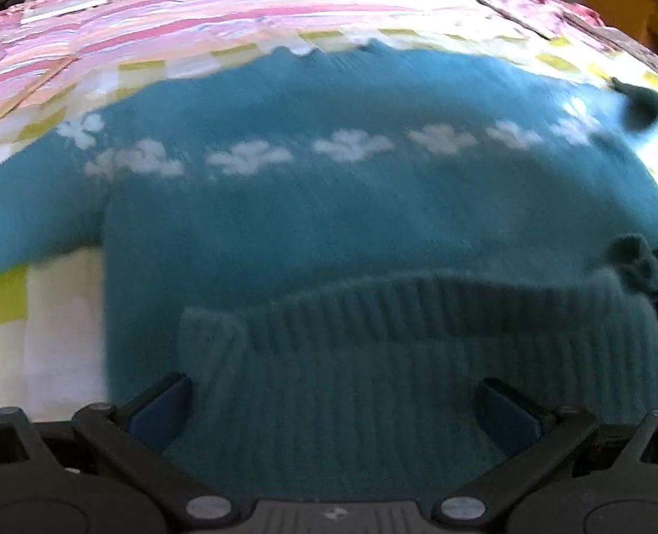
Q1. How far does the camera sit from the spot at pixel (324, 80)?
A1. 0.361 meters

Q2. How far does the camera sit from the bed at (272, 22)?
A2. 0.548 meters

Q3. How far does the camera sit from the small teal knit sweater at (360, 224)?
A3. 0.239 meters

Q4. How far does the camera sit from the spot at pixel (199, 346)?
A4. 0.147 meters

